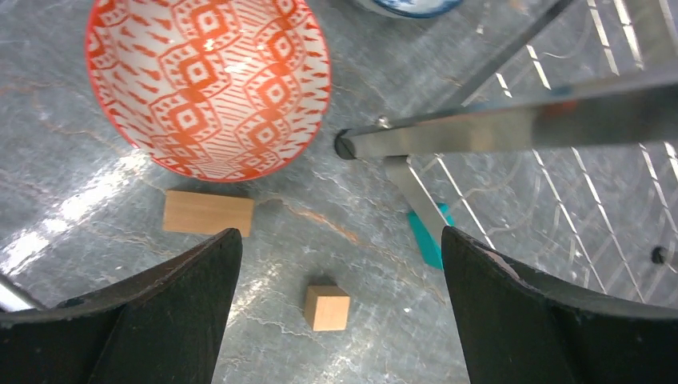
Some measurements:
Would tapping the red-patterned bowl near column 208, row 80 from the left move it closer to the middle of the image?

Yes

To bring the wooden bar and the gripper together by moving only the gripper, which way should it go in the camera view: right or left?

Left

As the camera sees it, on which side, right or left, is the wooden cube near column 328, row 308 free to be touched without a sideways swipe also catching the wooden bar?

Right

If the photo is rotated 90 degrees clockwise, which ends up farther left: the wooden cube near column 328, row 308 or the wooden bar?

The wooden cube

